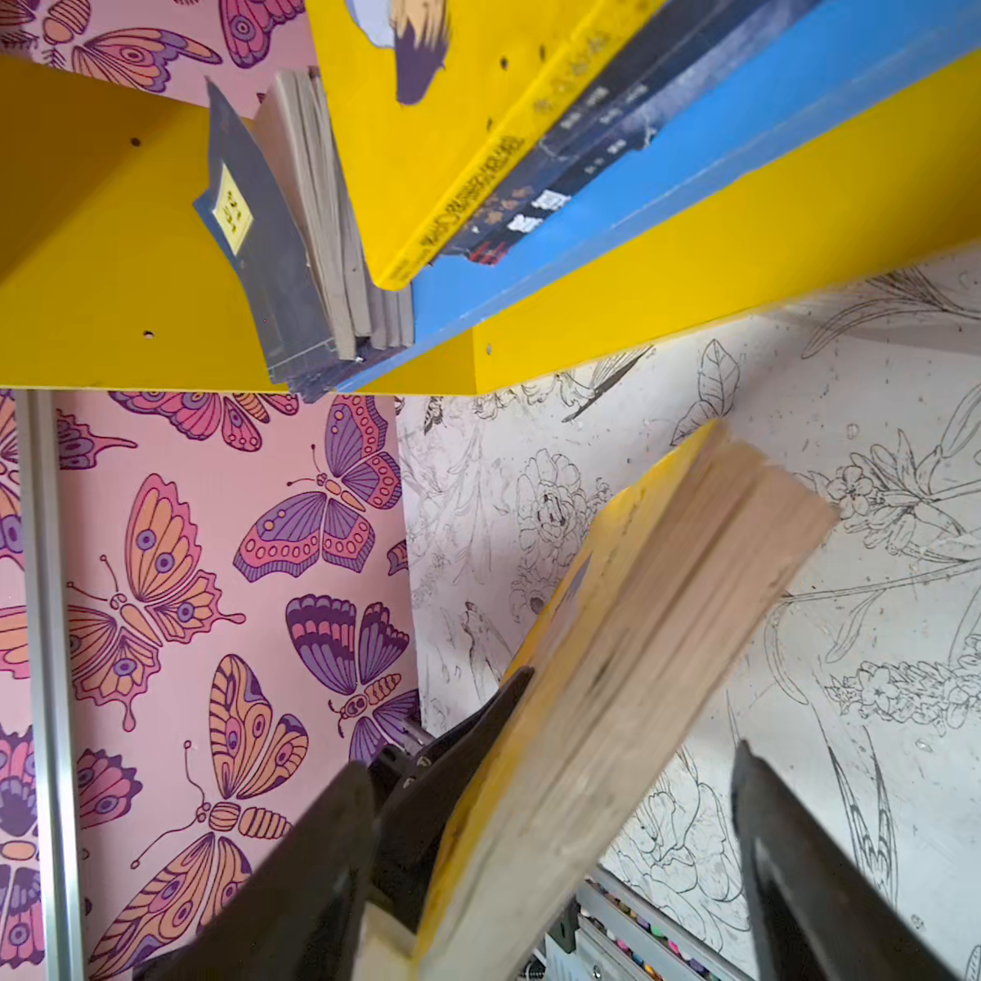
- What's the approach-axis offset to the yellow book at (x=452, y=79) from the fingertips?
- 10.8 centimeters.
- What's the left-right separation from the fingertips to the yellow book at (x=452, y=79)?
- For the yellow book at (x=452, y=79): 2.3 centimeters left.
